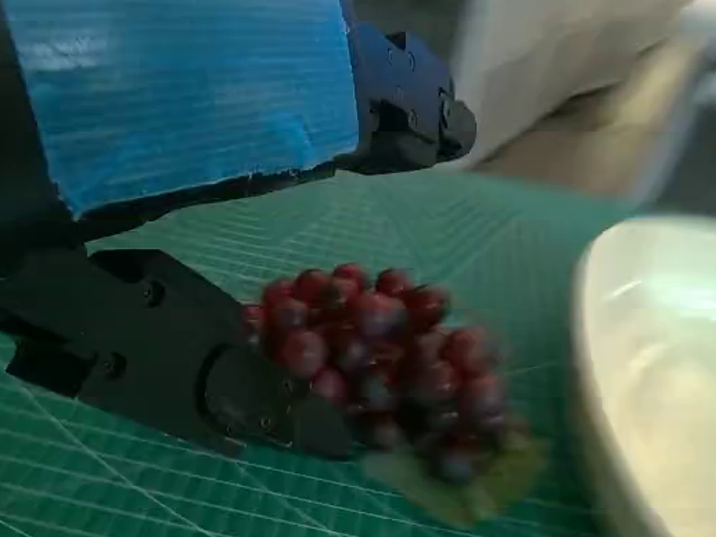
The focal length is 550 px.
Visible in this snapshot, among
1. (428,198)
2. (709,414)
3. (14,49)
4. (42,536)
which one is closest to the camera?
(14,49)

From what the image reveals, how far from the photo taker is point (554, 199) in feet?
1.268

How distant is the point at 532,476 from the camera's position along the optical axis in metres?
0.218

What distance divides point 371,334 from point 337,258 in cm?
11.6

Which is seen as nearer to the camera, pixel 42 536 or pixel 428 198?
pixel 42 536

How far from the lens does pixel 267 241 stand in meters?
0.315

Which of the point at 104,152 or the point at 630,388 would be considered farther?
the point at 630,388

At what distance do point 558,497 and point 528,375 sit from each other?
62 millimetres

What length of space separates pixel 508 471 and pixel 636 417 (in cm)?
7.5

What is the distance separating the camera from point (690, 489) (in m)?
0.220

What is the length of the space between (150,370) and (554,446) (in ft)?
0.650

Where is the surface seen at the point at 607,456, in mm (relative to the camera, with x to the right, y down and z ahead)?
(79, 60, 170)

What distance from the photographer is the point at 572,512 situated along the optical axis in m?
0.208

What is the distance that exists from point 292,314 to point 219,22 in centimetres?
15.1

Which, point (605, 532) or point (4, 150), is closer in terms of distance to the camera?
point (4, 150)

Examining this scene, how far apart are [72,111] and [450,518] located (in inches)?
7.60

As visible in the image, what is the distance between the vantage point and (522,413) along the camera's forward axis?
0.798 feet

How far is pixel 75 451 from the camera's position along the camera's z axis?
0.205m

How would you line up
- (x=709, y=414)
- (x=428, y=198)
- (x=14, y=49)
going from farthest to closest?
(x=428, y=198) > (x=709, y=414) > (x=14, y=49)

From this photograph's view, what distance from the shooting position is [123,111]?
0.057m

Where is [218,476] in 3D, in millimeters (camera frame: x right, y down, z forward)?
(-52, 78, 204)

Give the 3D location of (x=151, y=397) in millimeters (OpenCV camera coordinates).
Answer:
(-31, 20, 83)

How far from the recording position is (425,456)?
0.215 m
